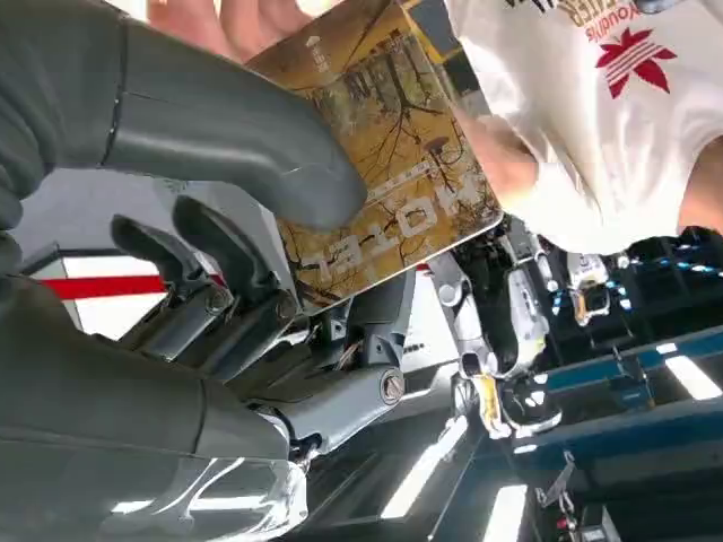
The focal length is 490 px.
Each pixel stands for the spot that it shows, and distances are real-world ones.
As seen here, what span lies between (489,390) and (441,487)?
2549 mm

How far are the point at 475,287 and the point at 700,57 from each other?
1.215m

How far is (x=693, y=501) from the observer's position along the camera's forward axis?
300.4cm

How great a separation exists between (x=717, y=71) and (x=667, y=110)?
9.2 cm

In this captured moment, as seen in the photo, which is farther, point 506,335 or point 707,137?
point 506,335

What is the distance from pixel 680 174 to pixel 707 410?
353.8 centimetres

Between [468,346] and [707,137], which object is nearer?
[707,137]

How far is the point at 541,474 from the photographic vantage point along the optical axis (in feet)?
12.912

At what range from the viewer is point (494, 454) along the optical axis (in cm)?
433.2

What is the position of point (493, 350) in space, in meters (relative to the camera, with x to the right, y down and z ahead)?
(0.485, 0.294, 1.800)

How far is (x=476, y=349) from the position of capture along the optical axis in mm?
1806

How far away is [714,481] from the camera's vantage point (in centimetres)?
309.4

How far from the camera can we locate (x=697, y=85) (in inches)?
27.48

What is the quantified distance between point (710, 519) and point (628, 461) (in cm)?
76.9

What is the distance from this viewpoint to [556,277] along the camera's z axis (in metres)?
4.188

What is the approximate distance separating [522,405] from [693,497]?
1.997m

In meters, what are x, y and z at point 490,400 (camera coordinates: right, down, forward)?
(0.509, 0.510, 1.920)

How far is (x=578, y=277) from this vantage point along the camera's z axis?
3926 mm

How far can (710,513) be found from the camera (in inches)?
113.43

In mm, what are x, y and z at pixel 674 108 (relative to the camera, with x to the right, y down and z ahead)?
(451, -234, 701)
